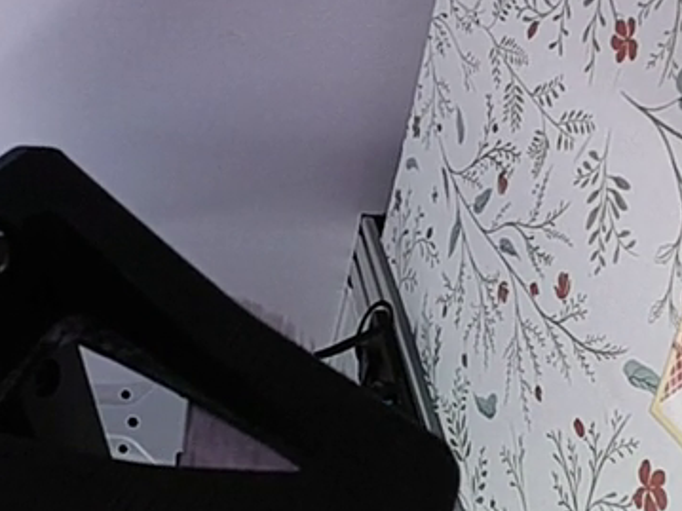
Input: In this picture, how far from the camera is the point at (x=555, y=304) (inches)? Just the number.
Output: 11
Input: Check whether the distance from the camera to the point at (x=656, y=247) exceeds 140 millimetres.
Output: yes
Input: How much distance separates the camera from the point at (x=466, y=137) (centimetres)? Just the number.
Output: 38
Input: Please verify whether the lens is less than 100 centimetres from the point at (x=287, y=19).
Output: yes
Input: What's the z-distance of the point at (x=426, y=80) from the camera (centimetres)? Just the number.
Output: 45
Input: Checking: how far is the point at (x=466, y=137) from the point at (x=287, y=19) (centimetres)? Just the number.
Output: 20
